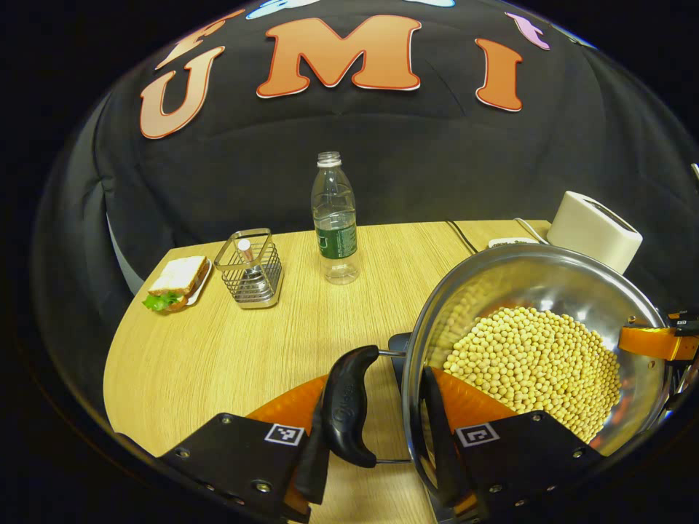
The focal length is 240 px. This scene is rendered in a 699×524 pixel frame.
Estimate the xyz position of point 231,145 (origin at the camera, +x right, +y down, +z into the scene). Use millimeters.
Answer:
(-292, -312, 443)

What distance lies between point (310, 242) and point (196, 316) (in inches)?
12.19

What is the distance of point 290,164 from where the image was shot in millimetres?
480

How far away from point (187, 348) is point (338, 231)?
336mm

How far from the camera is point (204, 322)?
347mm

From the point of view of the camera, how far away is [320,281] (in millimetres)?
420

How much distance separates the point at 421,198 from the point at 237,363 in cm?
55.2

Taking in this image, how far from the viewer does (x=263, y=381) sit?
0.253 m

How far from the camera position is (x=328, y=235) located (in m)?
0.322

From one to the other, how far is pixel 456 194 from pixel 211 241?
712 millimetres

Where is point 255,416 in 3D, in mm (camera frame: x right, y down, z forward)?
(-44, 76, 75)

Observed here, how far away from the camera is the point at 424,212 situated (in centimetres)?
57.3

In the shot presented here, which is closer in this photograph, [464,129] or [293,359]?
[293,359]

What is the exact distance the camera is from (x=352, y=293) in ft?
1.266

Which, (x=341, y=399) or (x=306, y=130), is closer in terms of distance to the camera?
(x=341, y=399)

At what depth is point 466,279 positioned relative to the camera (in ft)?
0.516

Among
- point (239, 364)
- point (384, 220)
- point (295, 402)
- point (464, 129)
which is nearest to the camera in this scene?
point (295, 402)

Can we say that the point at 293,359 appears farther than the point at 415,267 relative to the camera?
No

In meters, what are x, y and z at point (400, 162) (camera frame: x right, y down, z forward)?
(0.108, -0.257, 0.475)

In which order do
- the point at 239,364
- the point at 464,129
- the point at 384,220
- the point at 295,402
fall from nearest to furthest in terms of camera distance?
1. the point at 295,402
2. the point at 239,364
3. the point at 464,129
4. the point at 384,220

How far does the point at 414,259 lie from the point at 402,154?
26.9 cm

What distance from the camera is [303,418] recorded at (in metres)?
0.079

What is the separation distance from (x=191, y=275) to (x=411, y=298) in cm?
41.9
